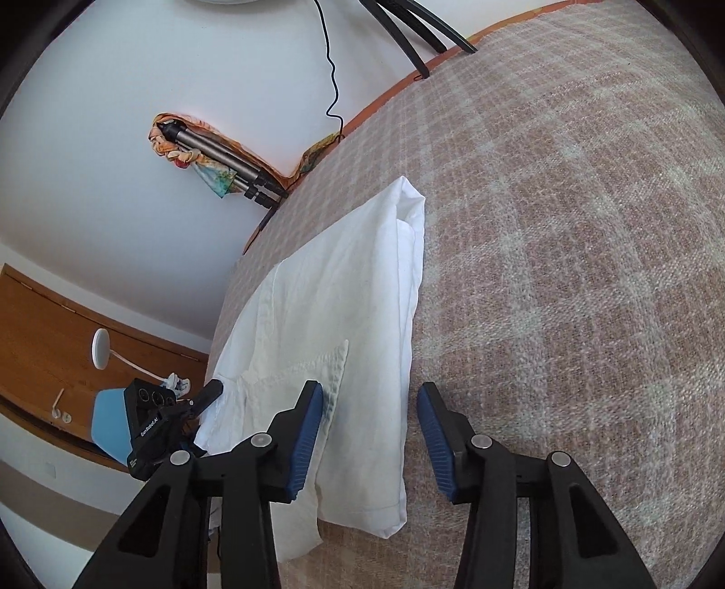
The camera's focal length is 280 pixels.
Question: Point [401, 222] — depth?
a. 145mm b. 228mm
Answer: a

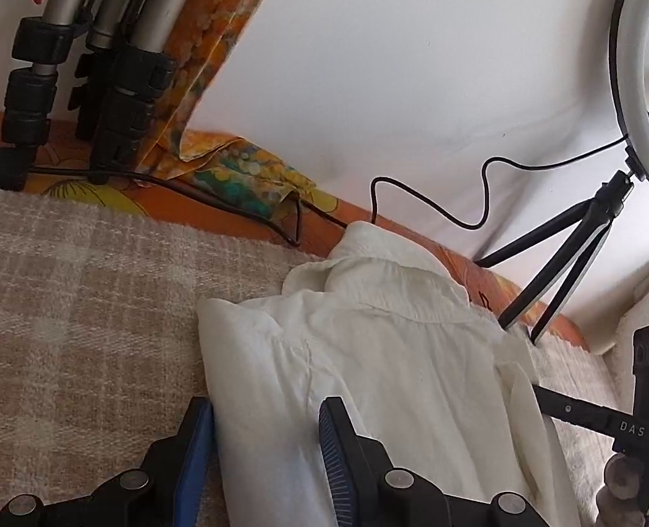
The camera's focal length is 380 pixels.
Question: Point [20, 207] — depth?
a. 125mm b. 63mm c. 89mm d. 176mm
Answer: a

